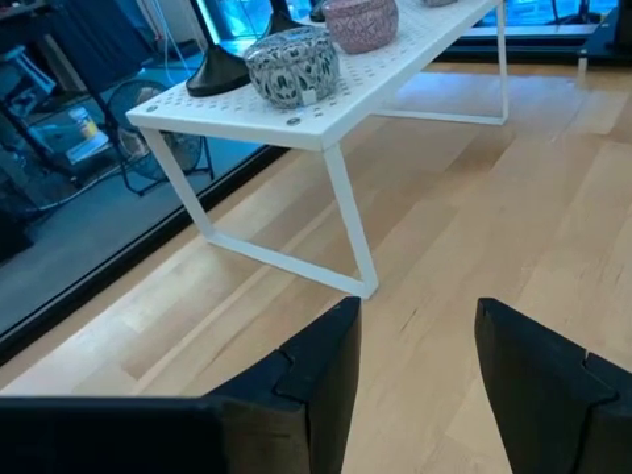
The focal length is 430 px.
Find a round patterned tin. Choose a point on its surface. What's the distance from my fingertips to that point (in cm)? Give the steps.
Where the fingertips would meet: pixel (417, 315), depth ≈ 11.0 cm
Round patterned tin: pixel (292, 58), depth ≈ 27.0 cm
Ahead = object depth − fingertip depth = 27.0 − 11.0 = 16.0 cm
Right of the fingertips ≈ -6.4 cm
Down from the fingertips ≈ -13.5 cm
Total distance = √(ahead² + right² + down²) = √(16.0² + (-6.4)² + (-13.5)²) = 21.9 cm
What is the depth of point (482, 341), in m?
0.099
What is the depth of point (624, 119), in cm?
48.5
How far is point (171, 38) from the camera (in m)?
3.698
